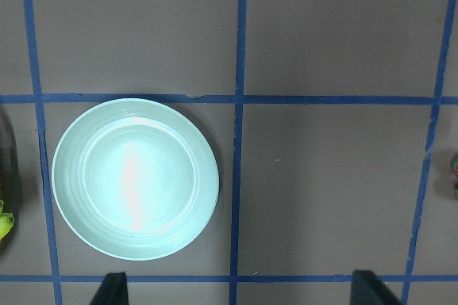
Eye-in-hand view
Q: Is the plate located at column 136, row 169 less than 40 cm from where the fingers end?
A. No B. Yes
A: B. Yes
